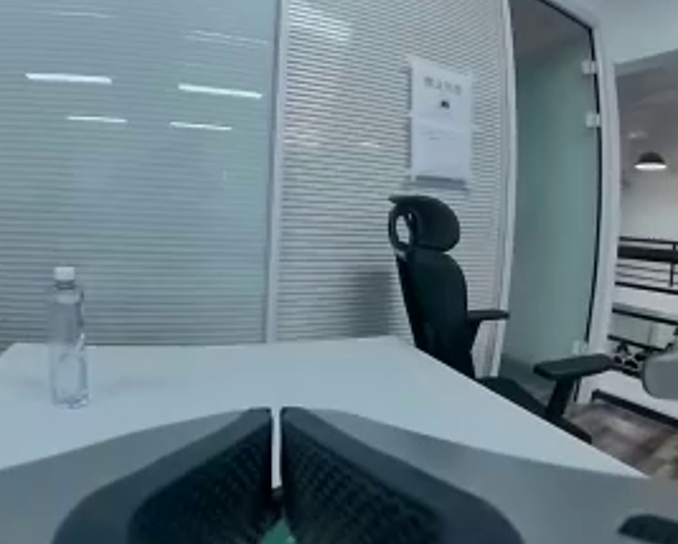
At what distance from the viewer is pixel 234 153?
44.22 inches

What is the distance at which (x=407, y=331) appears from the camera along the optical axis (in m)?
1.516

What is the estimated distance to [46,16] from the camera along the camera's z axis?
0.794 metres

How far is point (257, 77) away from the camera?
111.6 centimetres

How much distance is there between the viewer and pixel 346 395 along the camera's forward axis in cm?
71.9

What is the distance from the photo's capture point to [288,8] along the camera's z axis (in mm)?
1120

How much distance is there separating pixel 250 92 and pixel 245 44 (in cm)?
16.7

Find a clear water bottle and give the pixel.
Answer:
(67, 341)

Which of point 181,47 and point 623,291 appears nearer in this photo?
point 181,47

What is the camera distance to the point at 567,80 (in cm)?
207.8

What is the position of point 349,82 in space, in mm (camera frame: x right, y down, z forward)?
(50, -663, 1261)

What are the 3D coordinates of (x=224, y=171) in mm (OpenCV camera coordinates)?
(-349, -310, 1118)

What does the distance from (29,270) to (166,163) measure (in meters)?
0.528

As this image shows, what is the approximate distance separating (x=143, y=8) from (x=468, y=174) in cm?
135.1

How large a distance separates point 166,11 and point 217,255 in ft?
2.634

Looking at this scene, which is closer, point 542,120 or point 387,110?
point 387,110

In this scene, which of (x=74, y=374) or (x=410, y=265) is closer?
(x=74, y=374)

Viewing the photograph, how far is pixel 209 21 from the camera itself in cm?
101.9
